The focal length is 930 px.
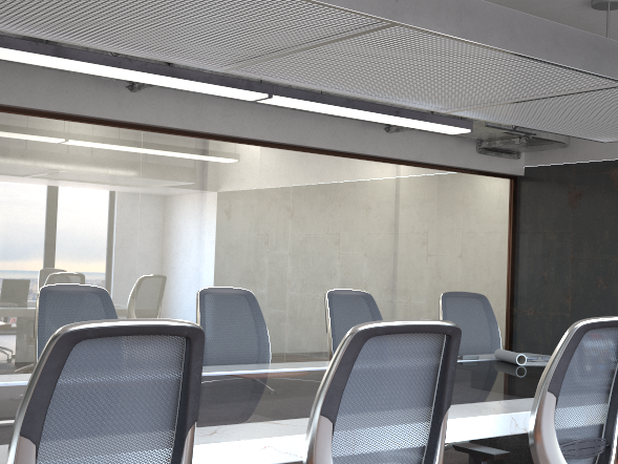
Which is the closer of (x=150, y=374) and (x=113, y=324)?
(x=113, y=324)

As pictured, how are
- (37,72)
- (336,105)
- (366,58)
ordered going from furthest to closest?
(37,72) → (336,105) → (366,58)

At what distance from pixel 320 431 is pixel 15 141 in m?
5.30

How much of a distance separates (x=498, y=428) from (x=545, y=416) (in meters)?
0.35

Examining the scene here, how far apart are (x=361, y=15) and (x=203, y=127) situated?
4571 mm

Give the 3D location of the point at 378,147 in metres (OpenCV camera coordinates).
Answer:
(0.69, -0.84, 9.26)

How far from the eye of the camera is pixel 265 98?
6397 millimetres

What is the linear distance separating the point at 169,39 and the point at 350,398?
2.21 meters

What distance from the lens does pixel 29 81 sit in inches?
282

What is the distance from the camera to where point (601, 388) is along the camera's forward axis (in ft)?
11.7

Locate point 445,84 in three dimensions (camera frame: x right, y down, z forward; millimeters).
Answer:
(737, -796, 5005)

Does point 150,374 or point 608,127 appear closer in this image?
point 150,374

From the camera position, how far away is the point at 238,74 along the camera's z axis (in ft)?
16.0

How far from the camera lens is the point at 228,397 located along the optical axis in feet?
12.8

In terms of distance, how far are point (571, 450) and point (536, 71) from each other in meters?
2.02

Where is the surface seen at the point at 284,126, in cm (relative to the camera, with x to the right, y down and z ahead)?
(-22, -97, 858)

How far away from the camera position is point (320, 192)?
8.98 metres

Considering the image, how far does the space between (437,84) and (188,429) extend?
3.08 m

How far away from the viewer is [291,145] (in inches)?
344

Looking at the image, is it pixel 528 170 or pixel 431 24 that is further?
pixel 528 170

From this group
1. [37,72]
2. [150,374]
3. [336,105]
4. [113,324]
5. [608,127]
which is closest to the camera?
[113,324]

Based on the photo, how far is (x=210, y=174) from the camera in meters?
8.25

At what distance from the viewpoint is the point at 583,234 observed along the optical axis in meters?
9.87
